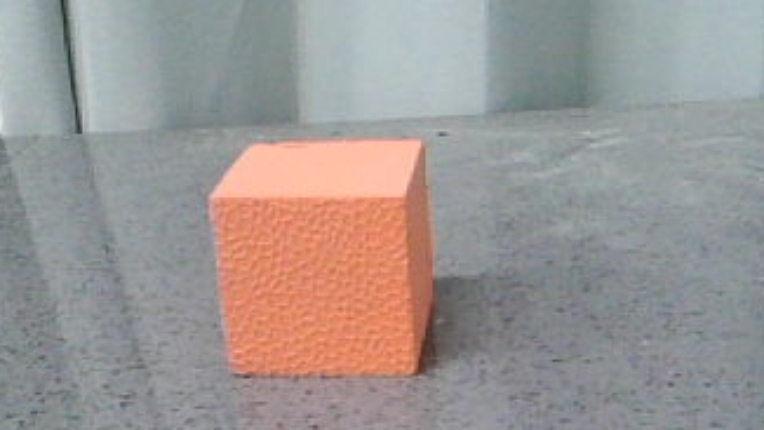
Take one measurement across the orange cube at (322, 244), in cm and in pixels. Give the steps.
True span ~ 8.2 cm
Endpoints: (319, 139), (326, 376)
Apparent span = sqrt((326 - 319)**2 + (376 - 139)**2) = 237 px
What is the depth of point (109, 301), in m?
0.431
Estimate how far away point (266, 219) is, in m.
0.345
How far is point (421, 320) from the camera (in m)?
0.383
